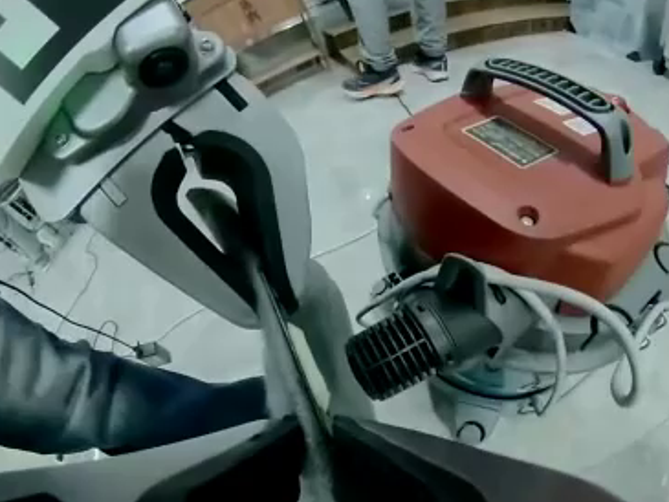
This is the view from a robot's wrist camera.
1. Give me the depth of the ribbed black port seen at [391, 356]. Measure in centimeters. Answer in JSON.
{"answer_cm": 16}
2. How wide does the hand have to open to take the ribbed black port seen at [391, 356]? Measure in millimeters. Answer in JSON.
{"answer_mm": 50}
